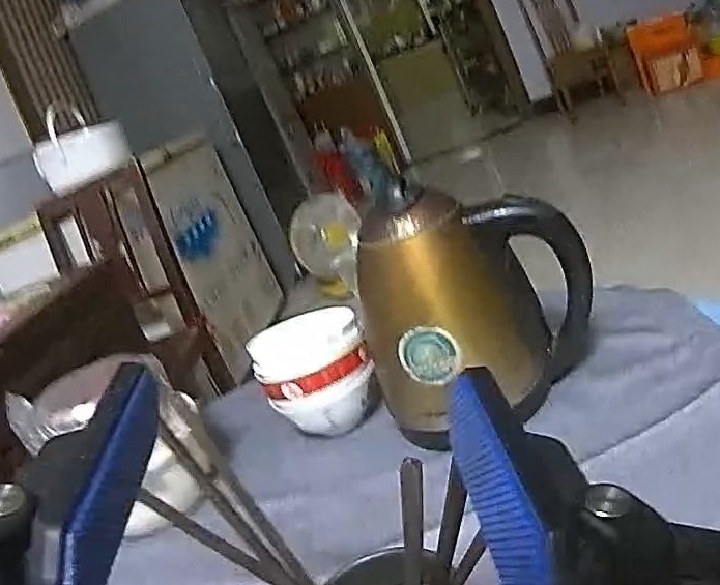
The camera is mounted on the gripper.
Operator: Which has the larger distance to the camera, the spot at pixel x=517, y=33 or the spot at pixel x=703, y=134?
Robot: The spot at pixel x=517, y=33
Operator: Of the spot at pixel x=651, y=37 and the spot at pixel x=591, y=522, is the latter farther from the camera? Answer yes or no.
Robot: No
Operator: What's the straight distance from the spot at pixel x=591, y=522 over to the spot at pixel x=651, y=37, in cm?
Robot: 428 cm
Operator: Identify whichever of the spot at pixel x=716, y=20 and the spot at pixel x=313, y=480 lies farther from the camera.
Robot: The spot at pixel x=716, y=20
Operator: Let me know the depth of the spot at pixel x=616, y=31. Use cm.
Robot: 391 cm
